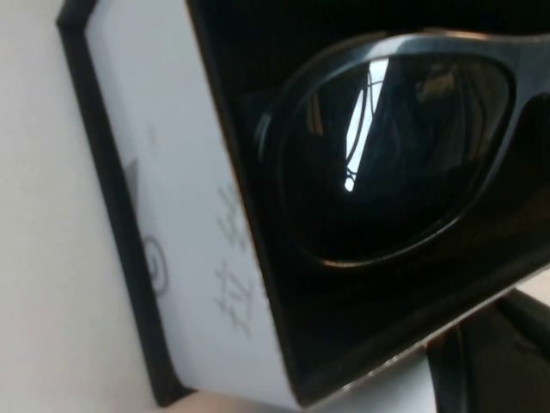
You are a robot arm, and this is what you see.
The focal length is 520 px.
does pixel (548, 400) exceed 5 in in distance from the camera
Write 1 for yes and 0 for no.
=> 0
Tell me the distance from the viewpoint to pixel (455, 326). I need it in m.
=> I'd say 0.091 m.
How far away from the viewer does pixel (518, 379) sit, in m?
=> It's 0.075 m away.
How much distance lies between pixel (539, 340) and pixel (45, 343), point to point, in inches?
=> It comes to 3.1 in.
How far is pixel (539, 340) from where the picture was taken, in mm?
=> 87 mm from the camera.
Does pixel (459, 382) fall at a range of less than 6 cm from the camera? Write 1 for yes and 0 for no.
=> 0
